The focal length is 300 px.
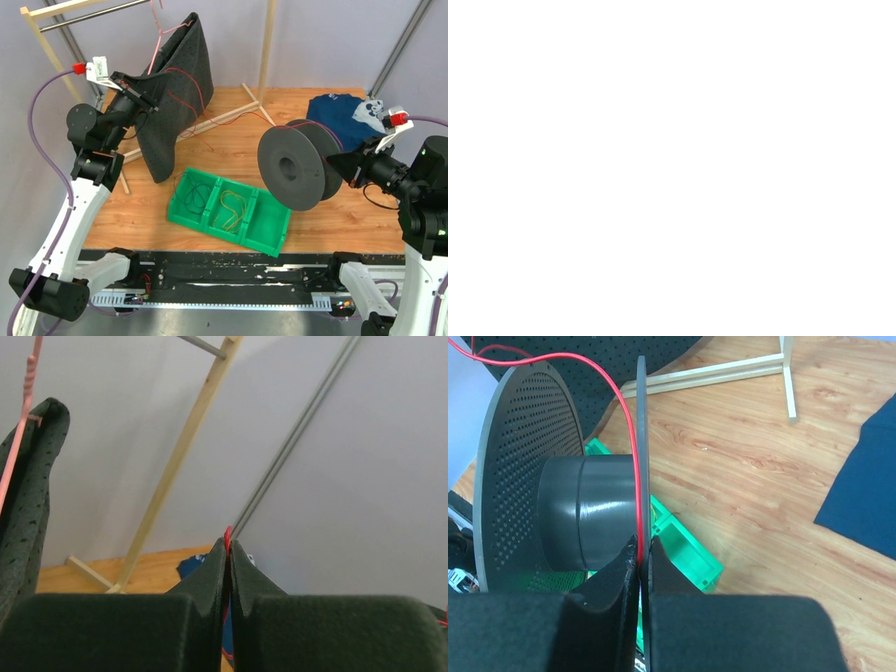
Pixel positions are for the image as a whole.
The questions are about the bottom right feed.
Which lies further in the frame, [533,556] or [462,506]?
[462,506]

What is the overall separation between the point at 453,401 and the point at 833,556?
93.3 centimetres

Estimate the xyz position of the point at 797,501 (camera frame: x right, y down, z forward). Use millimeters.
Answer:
(217, -4, 530)

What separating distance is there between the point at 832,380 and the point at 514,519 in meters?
0.657

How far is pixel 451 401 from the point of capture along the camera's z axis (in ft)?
2.445

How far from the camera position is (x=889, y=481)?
1.591 ft

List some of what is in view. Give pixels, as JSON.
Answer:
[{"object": "red-brown cable", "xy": [634, 448]}]

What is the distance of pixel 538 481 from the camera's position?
16.4cm

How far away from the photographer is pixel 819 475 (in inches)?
21.17

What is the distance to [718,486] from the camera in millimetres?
578

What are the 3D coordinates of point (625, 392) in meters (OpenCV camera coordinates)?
(-0.112, -0.263, 0.700)

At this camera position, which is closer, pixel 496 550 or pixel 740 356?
pixel 496 550

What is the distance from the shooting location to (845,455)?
539 millimetres

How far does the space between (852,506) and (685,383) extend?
420mm

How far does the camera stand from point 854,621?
0.444 metres

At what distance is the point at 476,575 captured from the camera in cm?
62.9

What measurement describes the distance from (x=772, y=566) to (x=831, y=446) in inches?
9.60

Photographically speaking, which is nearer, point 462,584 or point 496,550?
point 496,550
